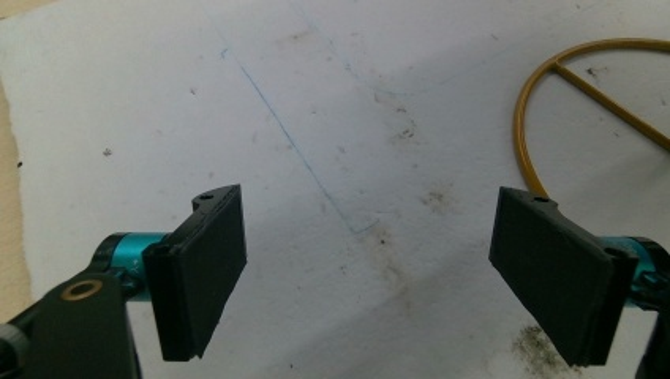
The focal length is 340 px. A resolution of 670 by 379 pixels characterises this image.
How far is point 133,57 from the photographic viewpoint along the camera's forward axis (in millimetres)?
224

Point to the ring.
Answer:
[552,87]

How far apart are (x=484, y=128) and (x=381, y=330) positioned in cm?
12.1

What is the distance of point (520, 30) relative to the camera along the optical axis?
22.4 cm

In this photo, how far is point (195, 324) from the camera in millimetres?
72

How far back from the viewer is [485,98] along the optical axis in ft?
0.650

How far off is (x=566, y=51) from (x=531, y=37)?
0.92 inches

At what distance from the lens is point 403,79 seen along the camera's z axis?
20.7cm

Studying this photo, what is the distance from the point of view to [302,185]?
6.89 inches

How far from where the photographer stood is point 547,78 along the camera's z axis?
20.4cm

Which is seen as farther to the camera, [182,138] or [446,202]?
[182,138]

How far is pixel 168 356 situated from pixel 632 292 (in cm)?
9.8

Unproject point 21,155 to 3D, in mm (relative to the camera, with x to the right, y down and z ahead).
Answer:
(-175, -19, 190)

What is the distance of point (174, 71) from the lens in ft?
0.709

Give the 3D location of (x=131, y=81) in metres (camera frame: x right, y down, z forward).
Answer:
(-0.128, -0.068, 0.214)

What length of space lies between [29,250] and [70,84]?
11.0cm

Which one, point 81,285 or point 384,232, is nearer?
point 81,285

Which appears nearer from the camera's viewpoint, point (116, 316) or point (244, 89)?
point (116, 316)
